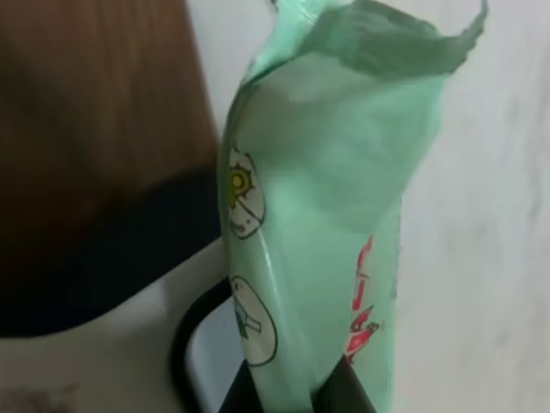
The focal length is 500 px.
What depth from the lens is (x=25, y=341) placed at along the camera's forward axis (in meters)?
0.106

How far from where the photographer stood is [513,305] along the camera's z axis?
22.0 cm

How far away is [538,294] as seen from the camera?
21.4 cm

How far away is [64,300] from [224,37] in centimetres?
14.9

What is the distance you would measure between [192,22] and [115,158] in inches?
3.13

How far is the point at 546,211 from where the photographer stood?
0.198m

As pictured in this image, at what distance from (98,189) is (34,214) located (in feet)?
0.091

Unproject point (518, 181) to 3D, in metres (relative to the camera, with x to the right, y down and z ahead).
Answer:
(0.097, -0.010, 0.197)

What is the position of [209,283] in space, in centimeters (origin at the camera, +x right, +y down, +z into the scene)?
(-1.6, 1.9, 12.2)

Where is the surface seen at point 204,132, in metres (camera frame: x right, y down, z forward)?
(-0.034, -0.035, 0.242)

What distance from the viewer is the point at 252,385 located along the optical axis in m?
0.077

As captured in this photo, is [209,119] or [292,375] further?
[209,119]

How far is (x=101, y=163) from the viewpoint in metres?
0.185

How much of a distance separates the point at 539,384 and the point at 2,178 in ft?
0.793

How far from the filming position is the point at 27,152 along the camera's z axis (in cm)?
15.8

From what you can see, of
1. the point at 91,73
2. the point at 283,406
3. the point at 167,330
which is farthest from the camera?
the point at 91,73

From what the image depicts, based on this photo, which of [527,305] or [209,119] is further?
[209,119]

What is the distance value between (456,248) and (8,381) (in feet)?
0.583

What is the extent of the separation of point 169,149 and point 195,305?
0.373 feet

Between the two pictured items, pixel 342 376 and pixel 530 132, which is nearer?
pixel 342 376

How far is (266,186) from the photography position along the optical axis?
0.239 feet

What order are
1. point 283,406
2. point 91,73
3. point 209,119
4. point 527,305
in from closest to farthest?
point 283,406 → point 91,73 → point 527,305 → point 209,119

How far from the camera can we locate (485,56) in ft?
0.601
